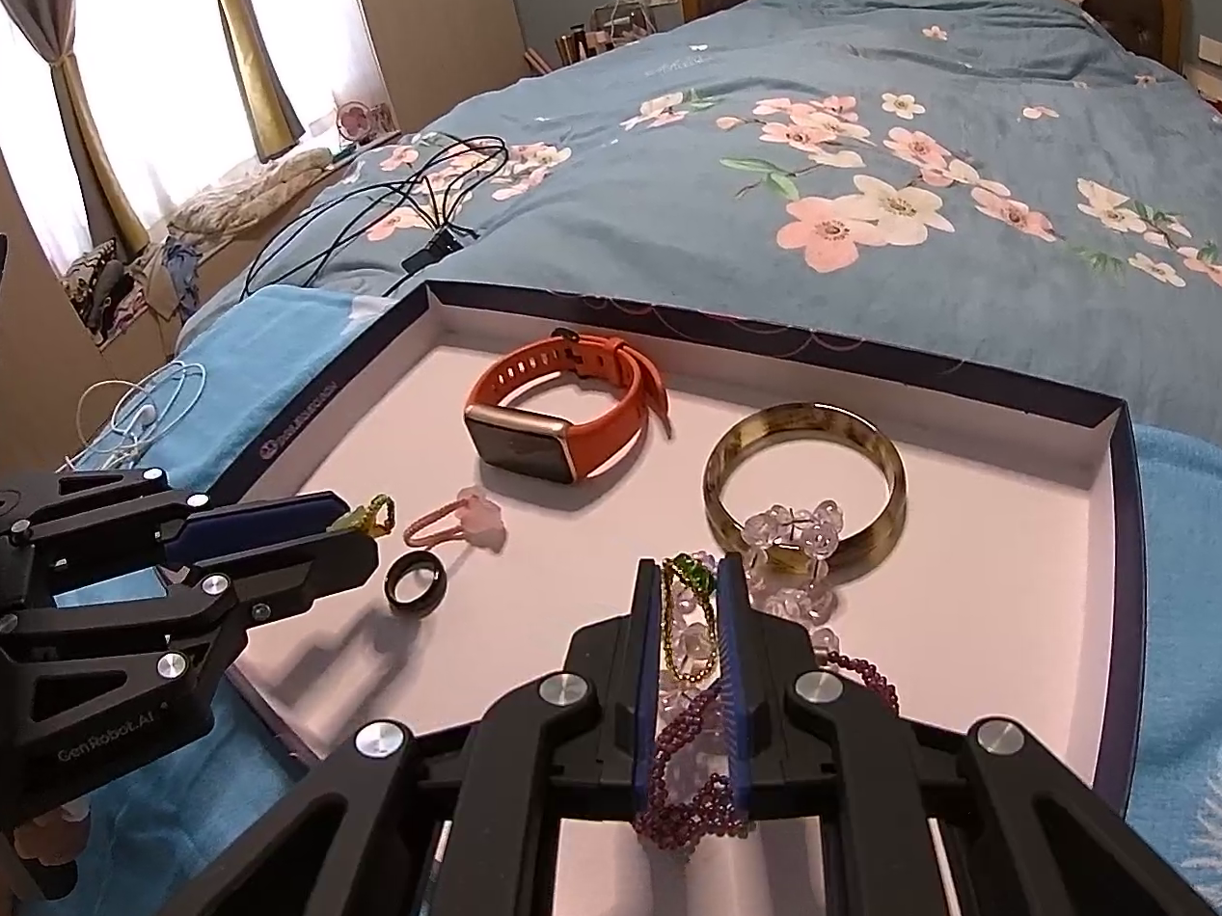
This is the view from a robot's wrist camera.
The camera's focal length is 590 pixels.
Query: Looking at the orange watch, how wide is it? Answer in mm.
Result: 69
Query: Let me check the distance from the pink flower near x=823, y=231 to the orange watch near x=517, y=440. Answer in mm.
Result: 300
